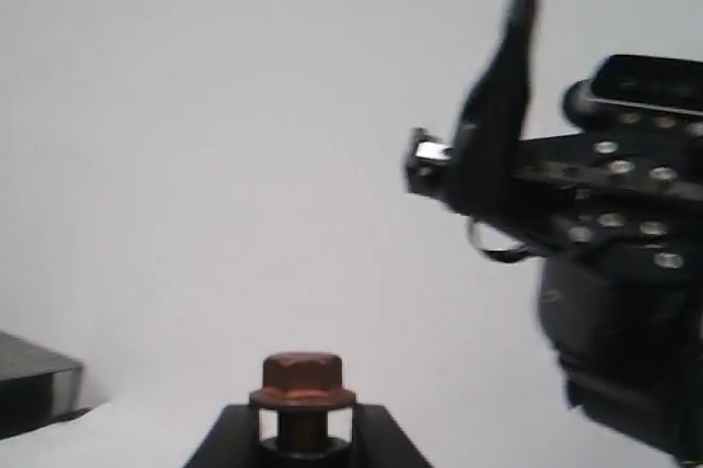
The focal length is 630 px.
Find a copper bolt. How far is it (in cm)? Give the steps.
Position in the image: (301, 388)
Edge pixels: (251, 402), (355, 402)
Size in pixels = 355 − 251 = 104 px
Physical size ≈ 1.8 cm
Depth = focal length × physical size / size in pixels = 630 × 1.8 / 104 = 10.9 cm
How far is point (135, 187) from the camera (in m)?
0.648
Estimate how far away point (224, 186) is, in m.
0.621
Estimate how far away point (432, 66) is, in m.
0.565
